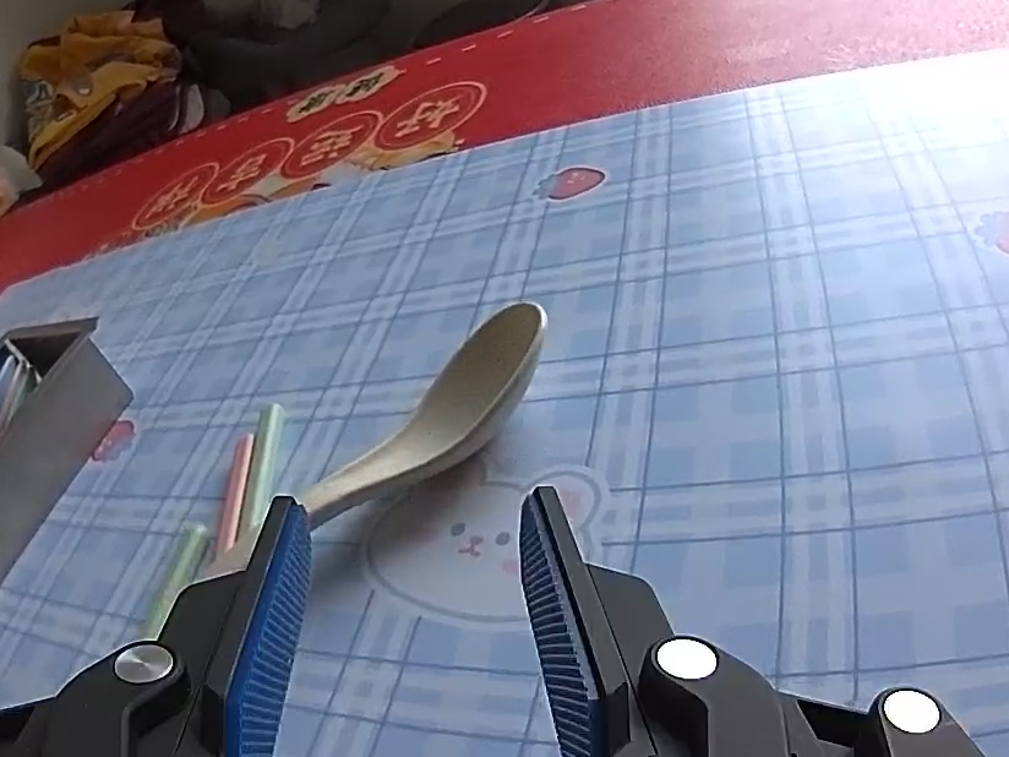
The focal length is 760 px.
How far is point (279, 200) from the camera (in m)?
0.435
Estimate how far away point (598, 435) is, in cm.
19.7
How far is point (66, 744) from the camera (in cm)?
6.3
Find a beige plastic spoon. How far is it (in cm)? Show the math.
Pixel: (472, 396)
Endpoints: (353, 507), (546, 325)
Span in pixels = √((546 - 353)² + (507 - 325)²) = 265 px
True span ≈ 7.3 cm
Distance from the camera = focal length · true span / span in pixels = 760 · 7.3 / 265 = 20.9 cm
